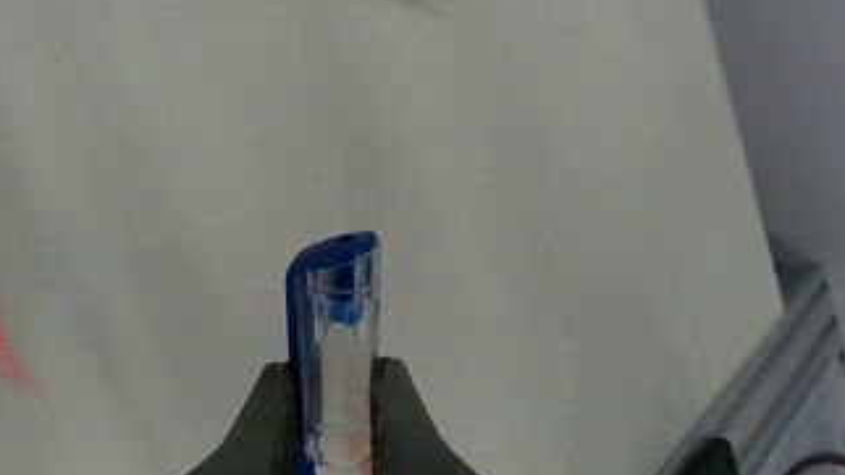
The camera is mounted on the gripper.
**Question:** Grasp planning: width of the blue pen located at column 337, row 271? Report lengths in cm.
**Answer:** 1.1 cm.

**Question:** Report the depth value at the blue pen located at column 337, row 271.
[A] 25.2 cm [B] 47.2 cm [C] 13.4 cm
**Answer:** C

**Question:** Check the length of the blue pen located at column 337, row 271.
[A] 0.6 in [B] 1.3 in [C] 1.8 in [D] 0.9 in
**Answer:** B

